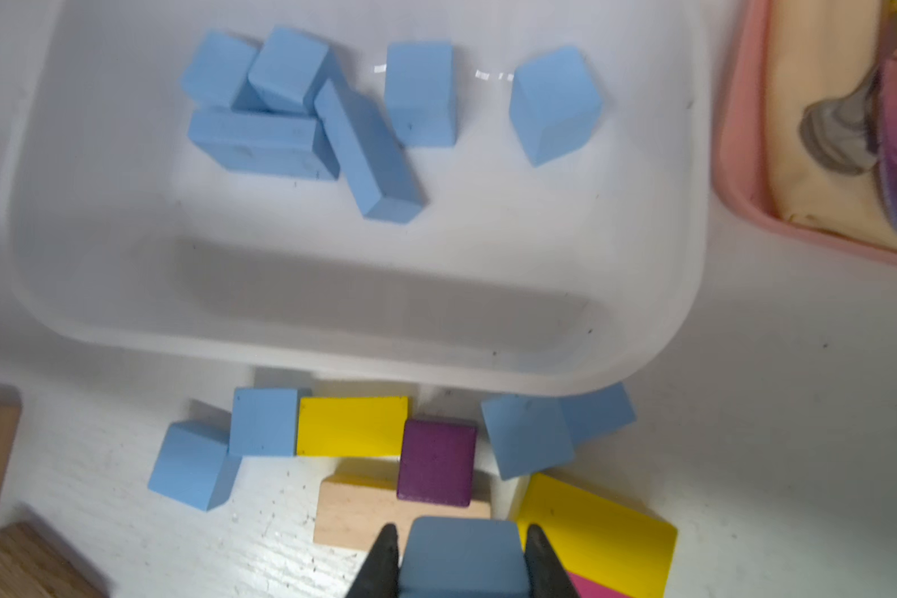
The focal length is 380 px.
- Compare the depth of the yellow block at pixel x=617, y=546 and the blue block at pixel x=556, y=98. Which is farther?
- The blue block
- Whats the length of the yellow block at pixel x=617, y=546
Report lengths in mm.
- Approximately 58 millimeters
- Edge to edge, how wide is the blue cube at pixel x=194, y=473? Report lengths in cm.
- Approximately 3.4 centimeters
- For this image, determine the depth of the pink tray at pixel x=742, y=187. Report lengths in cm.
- Approximately 18.6 centimeters
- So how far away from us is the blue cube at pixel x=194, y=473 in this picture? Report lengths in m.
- Approximately 0.169 meters
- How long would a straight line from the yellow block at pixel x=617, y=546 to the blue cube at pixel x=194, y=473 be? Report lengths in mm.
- Approximately 180 millimeters
